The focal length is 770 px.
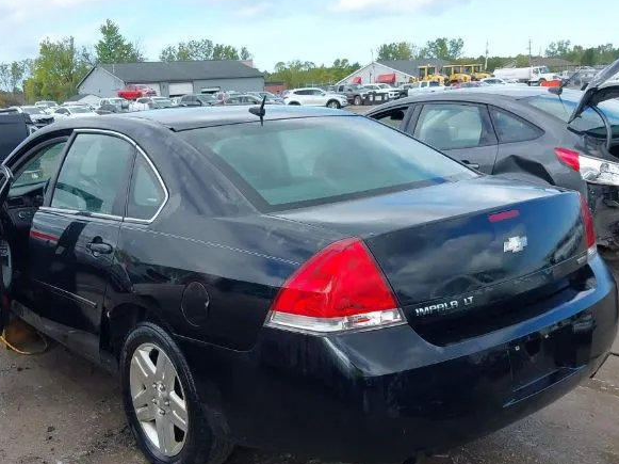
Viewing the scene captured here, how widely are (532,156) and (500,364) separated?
357cm

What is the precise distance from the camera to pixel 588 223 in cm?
339

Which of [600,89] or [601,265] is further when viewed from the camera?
[600,89]

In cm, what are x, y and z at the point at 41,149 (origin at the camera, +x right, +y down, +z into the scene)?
(-158, -48, 446)

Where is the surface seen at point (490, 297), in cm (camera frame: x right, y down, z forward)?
(65, 24, 282)

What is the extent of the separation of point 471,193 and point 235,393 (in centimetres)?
128

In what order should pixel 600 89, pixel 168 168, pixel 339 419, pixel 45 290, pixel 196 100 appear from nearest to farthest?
pixel 339 419 → pixel 168 168 → pixel 45 290 → pixel 600 89 → pixel 196 100

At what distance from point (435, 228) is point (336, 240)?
370mm

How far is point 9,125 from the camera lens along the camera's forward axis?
8.33 m

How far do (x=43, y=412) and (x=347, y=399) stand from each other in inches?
92.7

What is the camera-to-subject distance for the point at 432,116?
693 cm

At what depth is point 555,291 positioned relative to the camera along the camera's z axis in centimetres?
313

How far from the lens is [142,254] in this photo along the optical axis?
10.7ft

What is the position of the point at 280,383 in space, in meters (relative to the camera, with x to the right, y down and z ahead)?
(-0.10, 0.53, 2.67)

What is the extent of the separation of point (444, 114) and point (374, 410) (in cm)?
466

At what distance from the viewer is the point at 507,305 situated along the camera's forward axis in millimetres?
2896

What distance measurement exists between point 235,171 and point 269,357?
0.95 meters

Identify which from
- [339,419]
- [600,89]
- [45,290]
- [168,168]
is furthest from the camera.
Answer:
[600,89]

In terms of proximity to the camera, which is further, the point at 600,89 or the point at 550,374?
the point at 600,89

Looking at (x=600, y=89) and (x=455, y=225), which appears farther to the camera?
(x=600, y=89)

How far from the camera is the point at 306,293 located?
103 inches

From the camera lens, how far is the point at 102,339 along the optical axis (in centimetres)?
374

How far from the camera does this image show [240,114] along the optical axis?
394 cm
